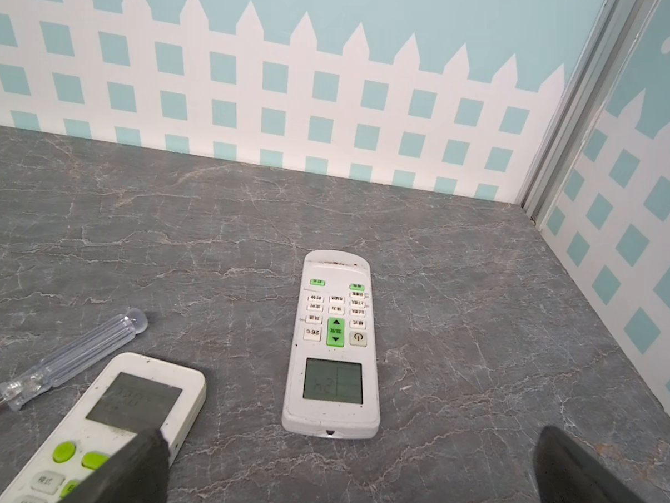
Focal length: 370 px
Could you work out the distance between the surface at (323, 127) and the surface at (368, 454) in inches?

approx. 14.4in

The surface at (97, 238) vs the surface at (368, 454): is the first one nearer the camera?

no

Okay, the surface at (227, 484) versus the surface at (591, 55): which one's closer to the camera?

the surface at (227, 484)

